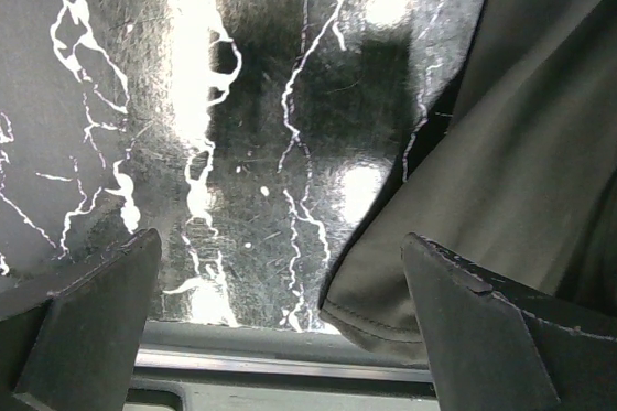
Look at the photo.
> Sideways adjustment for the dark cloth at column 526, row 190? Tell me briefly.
Something like 10.2 cm to the right.
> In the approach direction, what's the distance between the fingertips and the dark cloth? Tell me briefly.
3.4 cm in the pointing direction.
